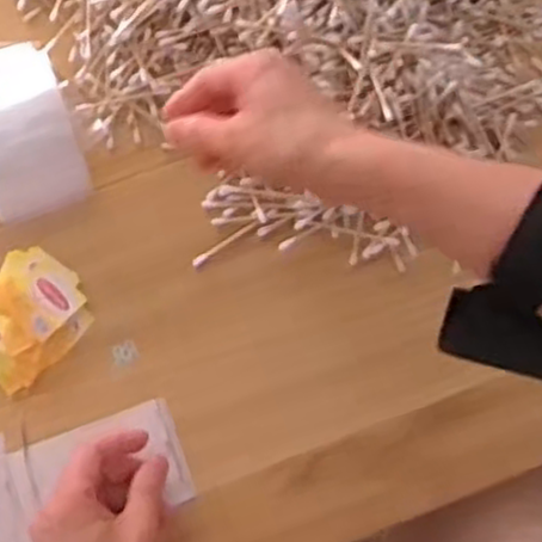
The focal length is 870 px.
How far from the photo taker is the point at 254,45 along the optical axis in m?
0.56

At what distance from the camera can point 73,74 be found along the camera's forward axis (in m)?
0.58

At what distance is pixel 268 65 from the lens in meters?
0.46

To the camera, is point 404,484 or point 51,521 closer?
point 51,521

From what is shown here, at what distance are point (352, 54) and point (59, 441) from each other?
30.5cm

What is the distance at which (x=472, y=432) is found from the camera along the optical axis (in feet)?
1.80

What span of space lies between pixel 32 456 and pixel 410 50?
1.139 ft

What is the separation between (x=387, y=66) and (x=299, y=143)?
0.15 m

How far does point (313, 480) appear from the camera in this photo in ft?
1.84

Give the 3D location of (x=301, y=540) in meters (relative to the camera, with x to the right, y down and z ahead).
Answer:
(0.015, 0.158, 0.553)

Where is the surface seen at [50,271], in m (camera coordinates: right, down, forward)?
(-0.143, 0.001, 0.553)

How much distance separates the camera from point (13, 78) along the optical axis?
1.793 feet

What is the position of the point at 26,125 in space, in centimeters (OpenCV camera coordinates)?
(-15.8, -9.3, 53.9)

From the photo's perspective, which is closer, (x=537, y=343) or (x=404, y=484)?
(x=537, y=343)

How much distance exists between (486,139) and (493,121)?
0.044 ft

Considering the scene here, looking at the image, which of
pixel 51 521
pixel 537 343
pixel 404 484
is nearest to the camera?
pixel 537 343

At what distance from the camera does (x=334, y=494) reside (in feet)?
1.83

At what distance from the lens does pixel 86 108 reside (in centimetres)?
57.4

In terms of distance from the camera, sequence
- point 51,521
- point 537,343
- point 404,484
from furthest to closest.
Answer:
point 404,484 > point 51,521 > point 537,343

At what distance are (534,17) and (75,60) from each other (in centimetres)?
32.1

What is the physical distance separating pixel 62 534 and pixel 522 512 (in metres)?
0.29

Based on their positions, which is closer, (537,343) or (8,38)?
(537,343)

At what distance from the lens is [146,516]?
1.636ft
